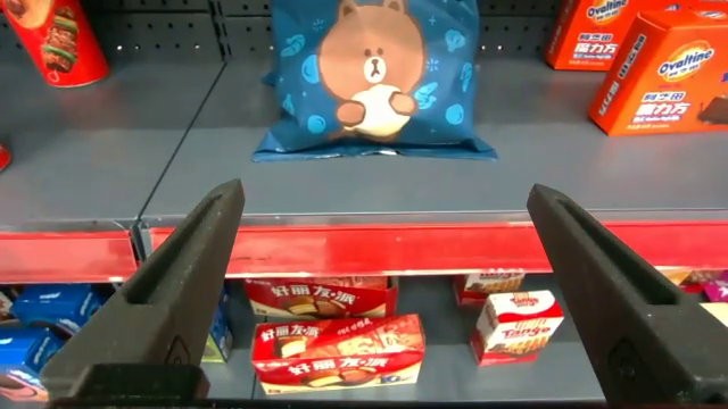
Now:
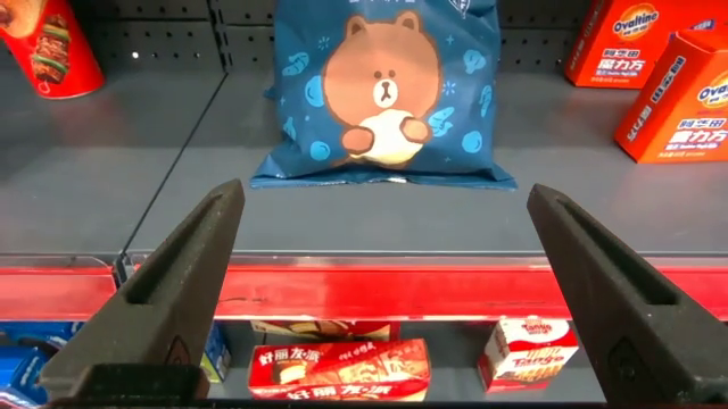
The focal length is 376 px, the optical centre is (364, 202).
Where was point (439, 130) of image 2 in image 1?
[424, 103]
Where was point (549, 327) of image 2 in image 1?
[536, 300]
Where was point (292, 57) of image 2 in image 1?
[290, 39]
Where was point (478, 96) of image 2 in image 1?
[459, 72]
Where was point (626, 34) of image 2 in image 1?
[599, 19]
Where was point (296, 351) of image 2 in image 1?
[296, 328]
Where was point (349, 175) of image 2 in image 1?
[343, 148]
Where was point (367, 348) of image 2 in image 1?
[364, 323]
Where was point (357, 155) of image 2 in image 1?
[350, 127]
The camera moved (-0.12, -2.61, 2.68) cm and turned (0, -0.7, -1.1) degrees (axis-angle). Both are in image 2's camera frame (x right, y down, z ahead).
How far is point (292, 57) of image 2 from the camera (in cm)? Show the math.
Same point in image 1: (290, 39)
Lens distortion: small
With the camera's turn undone = (290, 39) rotated by (0, 0.7, 1.1) degrees = (298, 38)
Shift in y = 38 - 57 = -19 px
Pixels from centre = 38 - 202 = -164 px
Depth = (focal length * move down - pixels from centre * move ahead) / shift = (376 * (-2.61) - (-164) * 2.68) / (-19) = (-981.36 - (-439.52)) / (-19) = -541.84 / (-19) = 28.5 cm
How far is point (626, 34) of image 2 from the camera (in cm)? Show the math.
Same point in image 1: (599, 19)
Lens distortion: small
With the camera's turn undone = (599, 19) rotated by (0, 0.7, 1.1) degrees = (609, 22)
Shift in x = 609 - 626 = -17 px
Pixels from centre = 609 - 364 = 245 px
Depth = (focal length * move right - pixels from centre * move ahead) / shift = (376 * (-0.12) - 245 * 2.68) / (-17) = (-45.12 - 656.6) / (-17) = -701.72 / (-17) = 41.3 cm
